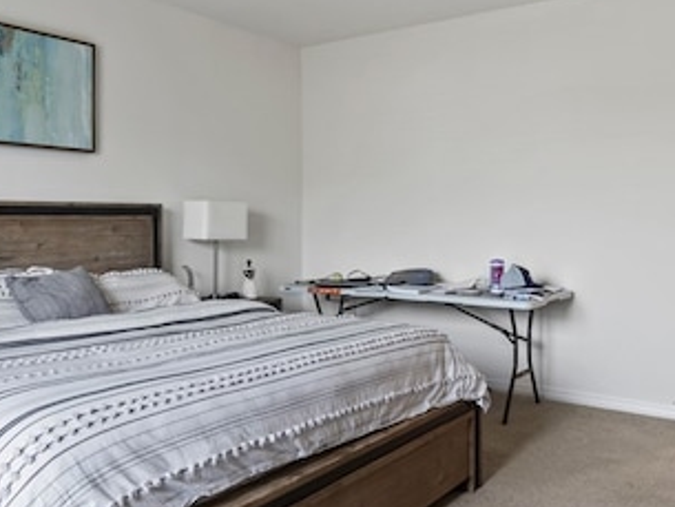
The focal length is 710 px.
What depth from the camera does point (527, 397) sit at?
4563 millimetres

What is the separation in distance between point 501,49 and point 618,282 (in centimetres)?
168

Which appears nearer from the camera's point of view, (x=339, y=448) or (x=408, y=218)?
(x=339, y=448)

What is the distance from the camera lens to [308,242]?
5628 mm

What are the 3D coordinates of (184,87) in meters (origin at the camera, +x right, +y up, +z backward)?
(-0.99, 1.06, -4.63)

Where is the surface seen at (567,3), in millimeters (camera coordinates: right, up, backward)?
(1399, 1511, -4456)

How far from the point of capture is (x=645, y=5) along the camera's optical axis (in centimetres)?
420

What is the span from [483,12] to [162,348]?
134 inches

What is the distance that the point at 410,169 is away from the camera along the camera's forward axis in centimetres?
513

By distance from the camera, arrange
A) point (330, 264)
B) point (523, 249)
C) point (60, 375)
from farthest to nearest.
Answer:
point (330, 264) → point (523, 249) → point (60, 375)

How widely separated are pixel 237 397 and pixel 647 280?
10.3 feet

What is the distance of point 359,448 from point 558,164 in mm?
2874

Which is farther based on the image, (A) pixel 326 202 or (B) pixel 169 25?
(A) pixel 326 202

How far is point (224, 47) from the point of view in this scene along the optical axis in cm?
495

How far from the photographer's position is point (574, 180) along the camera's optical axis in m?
4.45

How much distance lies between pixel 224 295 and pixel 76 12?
1.96 metres

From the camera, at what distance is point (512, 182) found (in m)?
4.68

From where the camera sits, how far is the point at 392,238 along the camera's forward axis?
5.21 meters

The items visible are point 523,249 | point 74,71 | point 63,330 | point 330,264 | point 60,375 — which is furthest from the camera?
point 330,264

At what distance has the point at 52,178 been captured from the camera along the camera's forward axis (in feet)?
12.5

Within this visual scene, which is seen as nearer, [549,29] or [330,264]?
[549,29]

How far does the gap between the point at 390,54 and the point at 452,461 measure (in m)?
3.32

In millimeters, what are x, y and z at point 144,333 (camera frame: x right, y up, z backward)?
(-758, -318, -2738)
